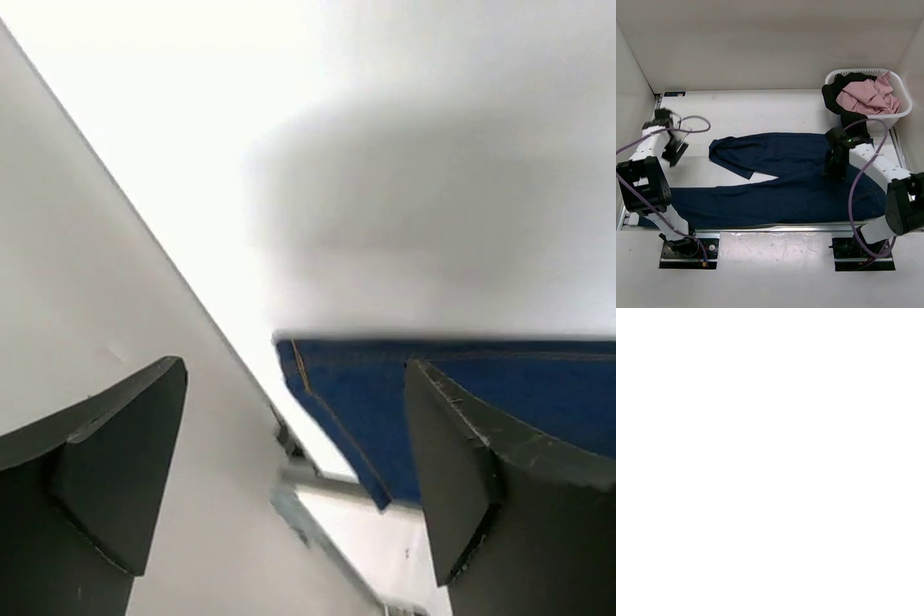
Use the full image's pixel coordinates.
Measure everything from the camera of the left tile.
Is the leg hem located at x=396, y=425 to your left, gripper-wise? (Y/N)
N.
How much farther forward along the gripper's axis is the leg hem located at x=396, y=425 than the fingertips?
Approximately 4.7cm.
